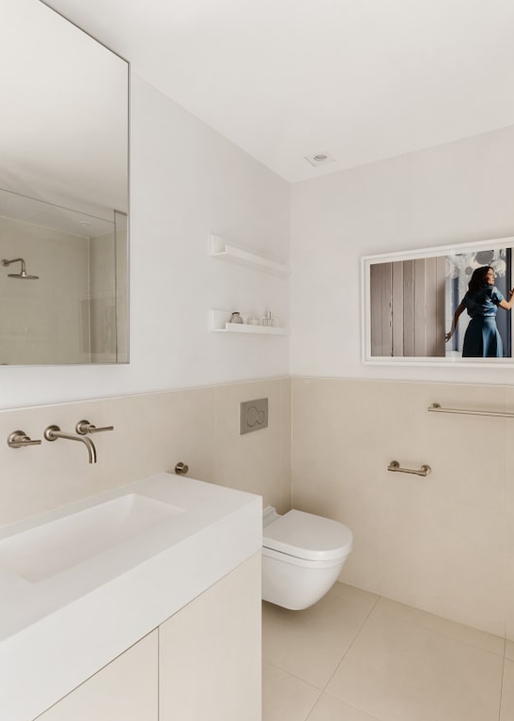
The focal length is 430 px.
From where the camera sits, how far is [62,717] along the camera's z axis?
74cm

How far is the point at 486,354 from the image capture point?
1.89 meters

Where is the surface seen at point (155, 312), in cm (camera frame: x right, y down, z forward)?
(-38, -18, 166)

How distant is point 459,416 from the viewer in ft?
6.49

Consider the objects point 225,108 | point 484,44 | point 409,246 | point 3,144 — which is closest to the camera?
point 3,144

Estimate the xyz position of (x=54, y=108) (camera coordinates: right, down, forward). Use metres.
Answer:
(-0.58, -0.72, 1.30)

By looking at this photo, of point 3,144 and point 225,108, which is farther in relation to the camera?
point 225,108

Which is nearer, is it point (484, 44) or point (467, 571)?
point (484, 44)

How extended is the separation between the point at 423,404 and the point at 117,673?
169 cm

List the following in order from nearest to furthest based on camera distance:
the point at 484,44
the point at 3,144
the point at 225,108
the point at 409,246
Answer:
the point at 3,144 → the point at 484,44 → the point at 225,108 → the point at 409,246

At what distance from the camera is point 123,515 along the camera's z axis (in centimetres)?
137

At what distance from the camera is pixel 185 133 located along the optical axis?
181cm

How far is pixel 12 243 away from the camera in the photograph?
1199mm

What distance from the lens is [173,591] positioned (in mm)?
977

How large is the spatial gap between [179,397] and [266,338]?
0.74 m

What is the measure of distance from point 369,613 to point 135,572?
1.65 m

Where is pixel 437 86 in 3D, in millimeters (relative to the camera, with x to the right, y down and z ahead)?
(675, -1021, 1634)

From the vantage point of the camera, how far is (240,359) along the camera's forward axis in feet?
6.92

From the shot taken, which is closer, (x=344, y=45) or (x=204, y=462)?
(x=344, y=45)

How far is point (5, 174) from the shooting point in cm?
118

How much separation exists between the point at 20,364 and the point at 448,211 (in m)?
1.90

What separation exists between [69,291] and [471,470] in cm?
183

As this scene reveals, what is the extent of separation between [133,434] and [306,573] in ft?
3.05
